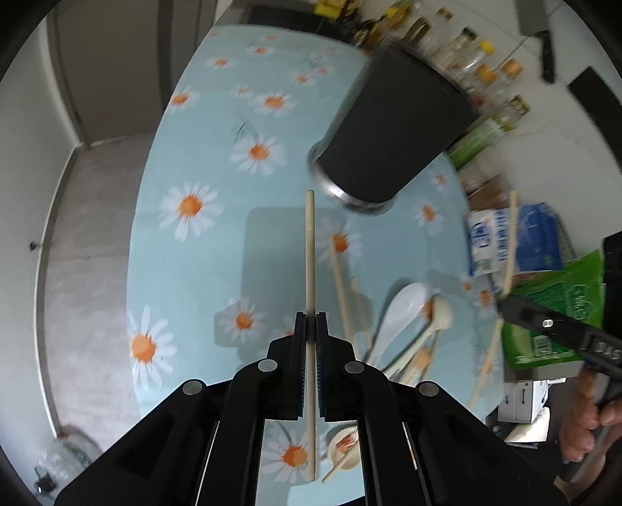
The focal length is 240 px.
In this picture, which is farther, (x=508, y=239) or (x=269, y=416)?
(x=508, y=239)

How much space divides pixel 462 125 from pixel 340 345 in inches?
7.33

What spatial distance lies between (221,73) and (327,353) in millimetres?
412

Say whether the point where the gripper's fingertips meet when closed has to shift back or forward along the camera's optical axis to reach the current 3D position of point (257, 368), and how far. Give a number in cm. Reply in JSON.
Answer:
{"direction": "back", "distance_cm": 5.3}

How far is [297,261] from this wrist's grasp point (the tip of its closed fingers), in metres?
0.10

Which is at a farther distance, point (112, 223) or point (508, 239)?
point (112, 223)

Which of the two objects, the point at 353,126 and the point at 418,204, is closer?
the point at 353,126

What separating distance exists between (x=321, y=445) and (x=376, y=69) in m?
0.32

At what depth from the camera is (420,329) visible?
0.787ft

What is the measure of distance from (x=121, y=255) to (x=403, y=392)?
1284mm

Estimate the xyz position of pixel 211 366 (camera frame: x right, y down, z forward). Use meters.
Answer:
(-0.081, 0.084, 0.166)

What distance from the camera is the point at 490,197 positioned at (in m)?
0.30

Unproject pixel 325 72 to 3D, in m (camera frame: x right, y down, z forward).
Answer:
(0.025, -0.359, 0.358)

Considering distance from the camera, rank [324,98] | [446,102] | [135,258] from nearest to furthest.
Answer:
1. [446,102]
2. [135,258]
3. [324,98]

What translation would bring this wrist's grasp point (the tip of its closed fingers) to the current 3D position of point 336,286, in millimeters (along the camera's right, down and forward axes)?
(23, -10, 93)

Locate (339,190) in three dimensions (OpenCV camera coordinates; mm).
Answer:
(28, -74, 248)

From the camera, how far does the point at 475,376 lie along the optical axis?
9.78 inches

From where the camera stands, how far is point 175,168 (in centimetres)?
20.7

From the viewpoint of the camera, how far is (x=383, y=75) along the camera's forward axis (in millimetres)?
133

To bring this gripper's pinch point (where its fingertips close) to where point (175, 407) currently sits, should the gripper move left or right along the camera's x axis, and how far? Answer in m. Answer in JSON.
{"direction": "left", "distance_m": 0.042}

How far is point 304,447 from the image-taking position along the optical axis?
16.4 centimetres

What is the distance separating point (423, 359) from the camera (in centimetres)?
22.0

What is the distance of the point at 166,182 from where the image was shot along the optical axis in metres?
0.20

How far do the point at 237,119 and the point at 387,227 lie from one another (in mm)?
227

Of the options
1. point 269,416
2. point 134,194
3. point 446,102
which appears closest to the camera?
point 269,416

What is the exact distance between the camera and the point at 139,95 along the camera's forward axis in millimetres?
808
